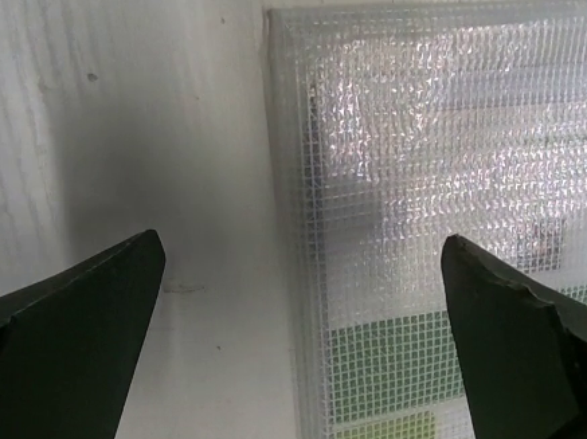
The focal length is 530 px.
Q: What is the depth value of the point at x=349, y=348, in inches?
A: 7 inches
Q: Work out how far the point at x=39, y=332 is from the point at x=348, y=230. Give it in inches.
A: 4 inches
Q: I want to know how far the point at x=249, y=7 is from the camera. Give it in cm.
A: 15 centimetres
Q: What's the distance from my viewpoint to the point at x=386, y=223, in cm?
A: 18 centimetres
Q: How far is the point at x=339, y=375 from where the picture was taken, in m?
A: 0.19 metres
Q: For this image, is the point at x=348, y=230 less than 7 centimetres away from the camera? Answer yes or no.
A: No
